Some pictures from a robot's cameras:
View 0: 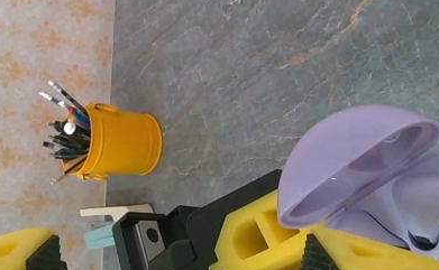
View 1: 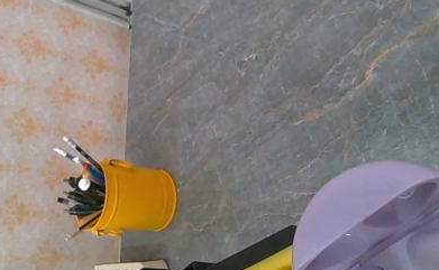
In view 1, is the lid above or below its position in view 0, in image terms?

Below.

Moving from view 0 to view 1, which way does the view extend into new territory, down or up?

Up.

